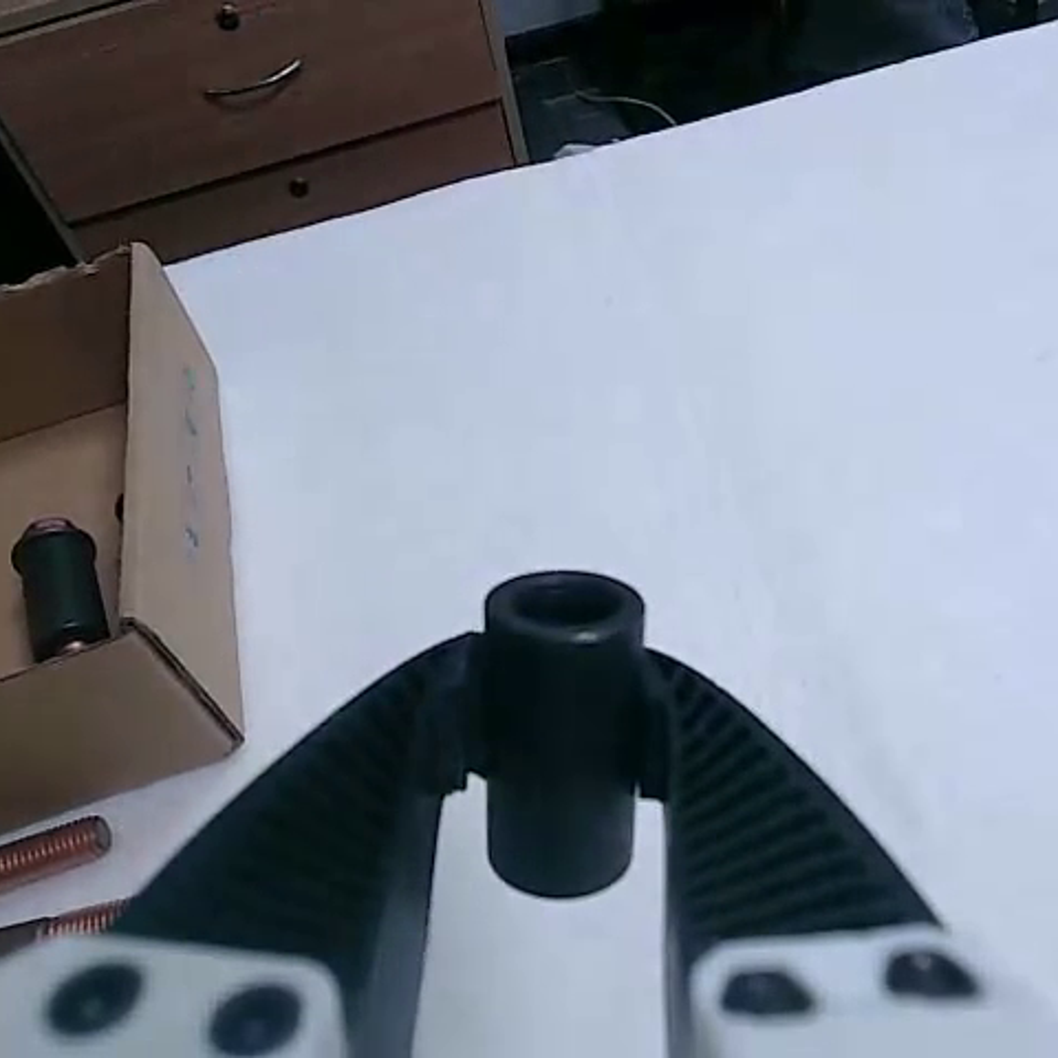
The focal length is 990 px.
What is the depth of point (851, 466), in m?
0.25
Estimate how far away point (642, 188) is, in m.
0.34
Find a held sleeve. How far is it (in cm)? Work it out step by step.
Position in the image: (563, 750)
Endpoints: (567, 898), (581, 572)
Size in pixels = √((581 − 567)² + (898 − 572)²) = 326 px
Physical size ≈ 4.1 cm
Distance from the camera = focal length × physical size ÷ size in pixels = 990 × 4.1 ÷ 326 = 12.5 cm
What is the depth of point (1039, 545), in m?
0.22
